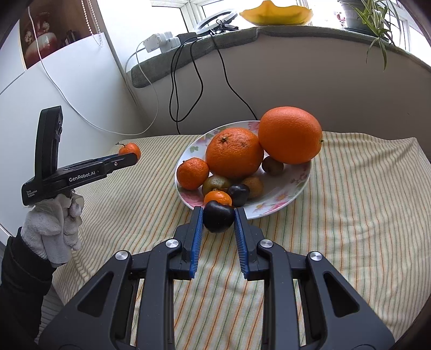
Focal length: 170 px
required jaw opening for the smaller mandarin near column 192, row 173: 4.1 cm
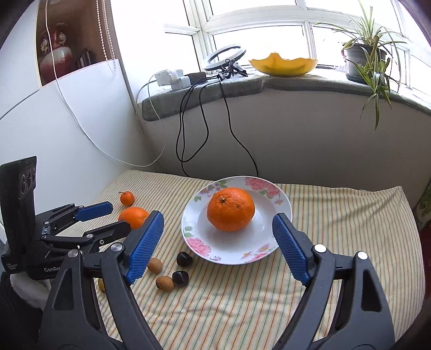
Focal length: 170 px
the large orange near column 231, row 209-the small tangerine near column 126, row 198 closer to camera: the large orange
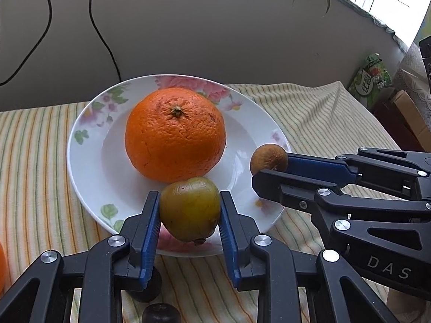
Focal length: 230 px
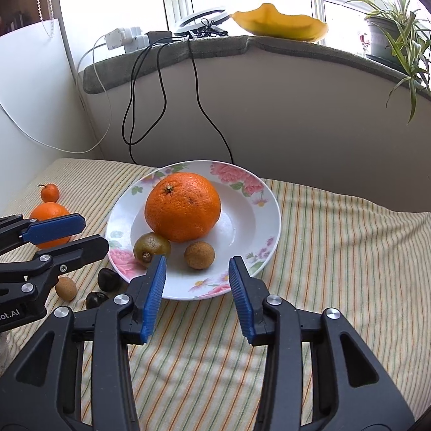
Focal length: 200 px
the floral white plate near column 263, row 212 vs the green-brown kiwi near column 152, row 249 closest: the green-brown kiwi
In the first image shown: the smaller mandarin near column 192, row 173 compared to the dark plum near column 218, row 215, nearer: the dark plum
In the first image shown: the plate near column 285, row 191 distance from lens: 16.7 cm
